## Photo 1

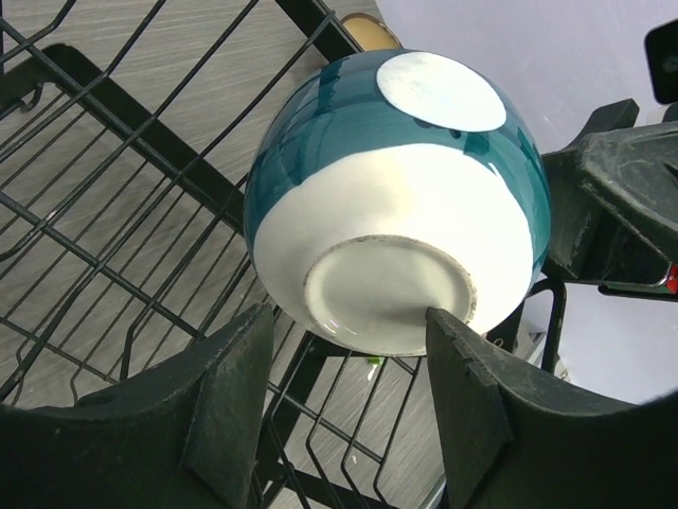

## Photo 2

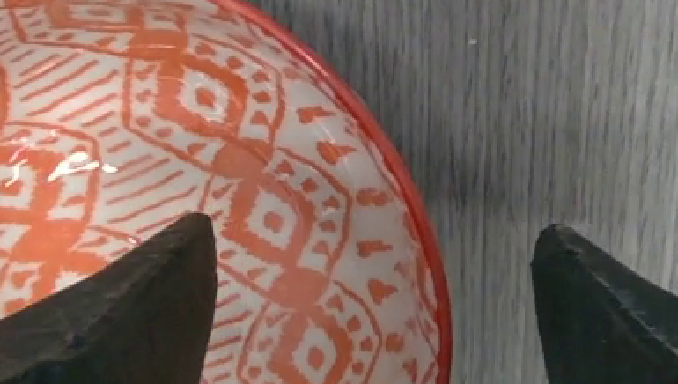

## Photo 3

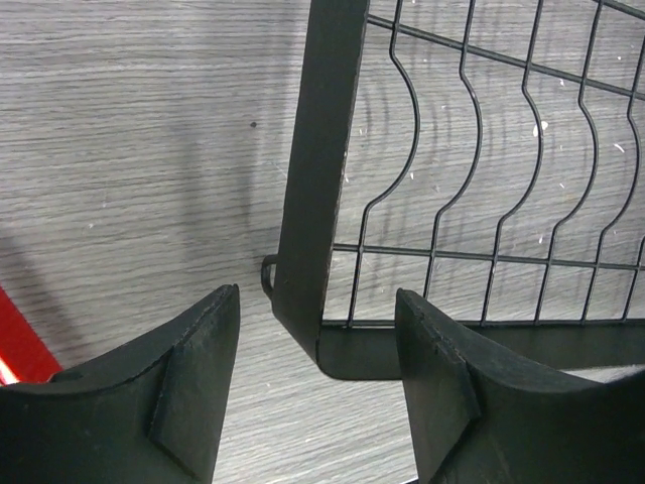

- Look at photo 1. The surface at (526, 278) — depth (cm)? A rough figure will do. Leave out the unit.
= 14
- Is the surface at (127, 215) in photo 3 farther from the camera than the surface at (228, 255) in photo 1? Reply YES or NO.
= NO
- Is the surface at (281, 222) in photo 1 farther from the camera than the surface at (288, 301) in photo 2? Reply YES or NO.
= NO
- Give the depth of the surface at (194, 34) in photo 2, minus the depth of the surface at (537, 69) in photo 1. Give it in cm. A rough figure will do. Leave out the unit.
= -40
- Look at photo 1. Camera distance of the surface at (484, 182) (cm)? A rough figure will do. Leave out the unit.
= 12
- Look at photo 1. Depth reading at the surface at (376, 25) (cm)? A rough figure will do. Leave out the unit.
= 51
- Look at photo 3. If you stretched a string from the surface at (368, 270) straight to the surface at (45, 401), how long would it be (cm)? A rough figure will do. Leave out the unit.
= 18
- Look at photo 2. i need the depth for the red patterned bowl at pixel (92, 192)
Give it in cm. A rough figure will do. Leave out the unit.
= 16
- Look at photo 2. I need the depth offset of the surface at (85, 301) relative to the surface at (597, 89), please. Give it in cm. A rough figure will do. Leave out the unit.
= -5
